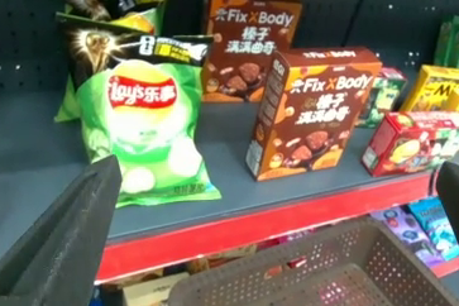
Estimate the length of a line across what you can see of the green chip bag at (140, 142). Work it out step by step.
Real size ≈ 19.5 cm
Edge pixels: (135, 32), (143, 204)
Size in the image = sqrt((143 - 135)^2 + (204 - 32)^2) = 172 px
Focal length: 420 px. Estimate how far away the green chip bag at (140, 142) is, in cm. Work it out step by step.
Depth = focal length * real size / size in the image = 420 * 19.5 / 172 = 47.6 cm
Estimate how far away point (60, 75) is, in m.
0.601
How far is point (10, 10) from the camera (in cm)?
51.4
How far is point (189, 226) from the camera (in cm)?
48.9
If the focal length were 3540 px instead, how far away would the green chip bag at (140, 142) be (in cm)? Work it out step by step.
Depth = focal length * real size / size in the image = 3540 * 19.5 / 172 = 401.3 cm
